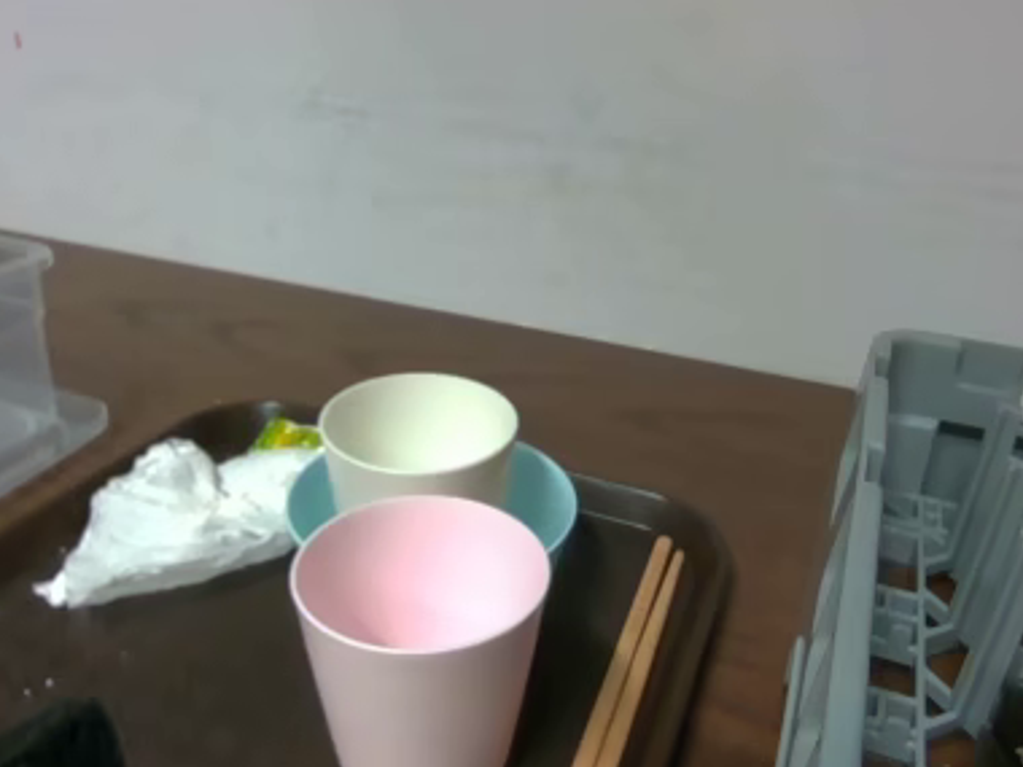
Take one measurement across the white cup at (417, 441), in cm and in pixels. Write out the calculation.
True span ~ 7.1 cm
Edges: (325, 446), (515, 436)
Span in the image = sqrt((515 - 325)**2 + (446 - 436)**2) = 190 px
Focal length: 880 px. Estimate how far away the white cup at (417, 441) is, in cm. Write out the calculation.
Depth = focal length * true span / span in the image = 880 * 7.1 / 190 = 32.9 cm
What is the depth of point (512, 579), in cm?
27.6
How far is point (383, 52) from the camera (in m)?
0.609
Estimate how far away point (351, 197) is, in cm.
66.9
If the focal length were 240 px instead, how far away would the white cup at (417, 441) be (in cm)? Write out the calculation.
Depth = focal length * true span / span in the image = 240 * 7.1 / 190 = 9.0 cm
